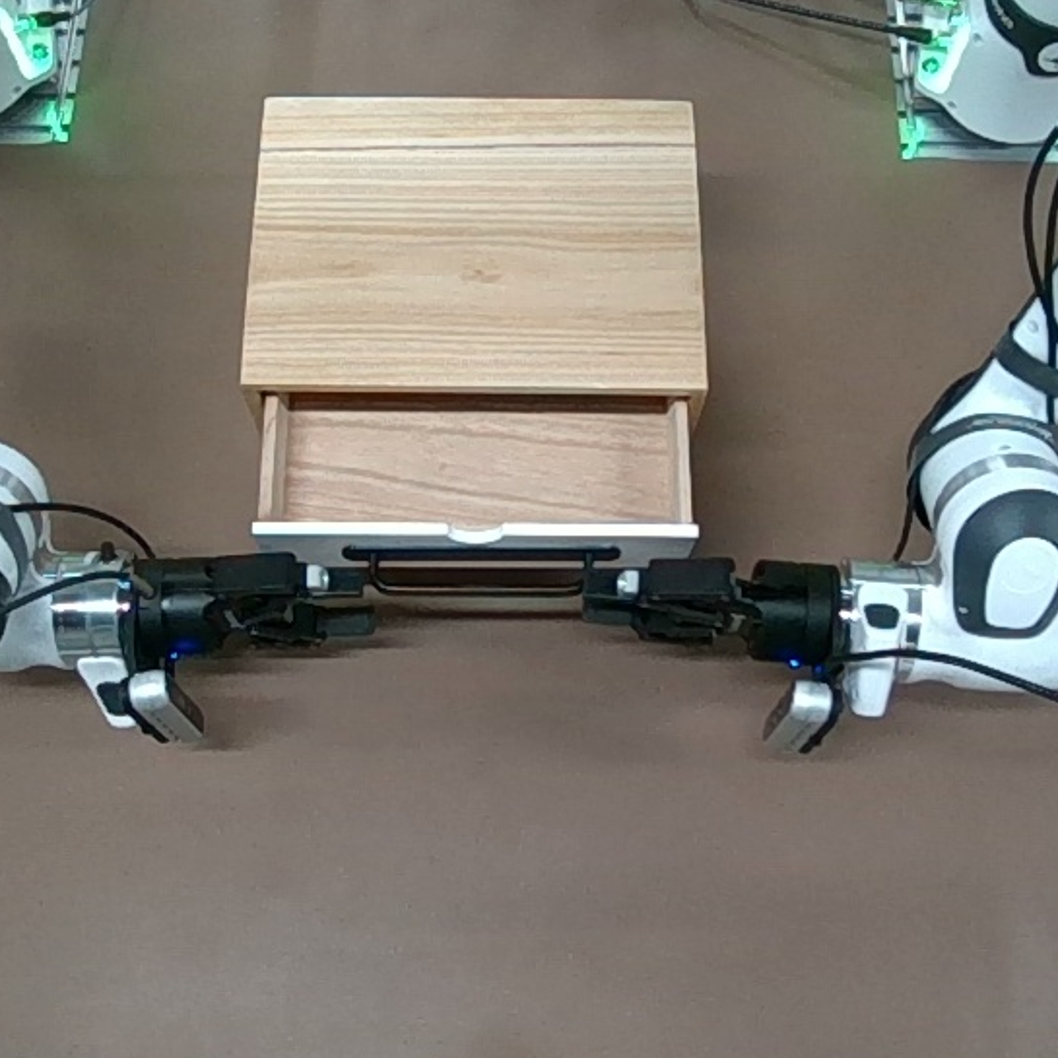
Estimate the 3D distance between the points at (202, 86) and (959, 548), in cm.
88.9
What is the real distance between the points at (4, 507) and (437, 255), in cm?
37.1
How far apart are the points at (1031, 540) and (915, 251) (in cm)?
51.3
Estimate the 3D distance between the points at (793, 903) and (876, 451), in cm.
41.3
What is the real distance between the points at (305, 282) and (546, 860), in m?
0.500
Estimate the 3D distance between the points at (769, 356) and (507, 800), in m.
0.486
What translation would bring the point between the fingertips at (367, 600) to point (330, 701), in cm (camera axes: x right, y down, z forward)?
-4.2, 8.9, 12.8
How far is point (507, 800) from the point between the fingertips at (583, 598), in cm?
21.8
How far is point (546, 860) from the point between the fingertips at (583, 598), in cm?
24.3
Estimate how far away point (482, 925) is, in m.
1.022
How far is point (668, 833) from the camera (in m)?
1.045
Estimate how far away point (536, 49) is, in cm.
129.0
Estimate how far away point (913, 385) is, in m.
1.174
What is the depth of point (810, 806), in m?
1.053
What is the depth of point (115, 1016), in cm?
99.8
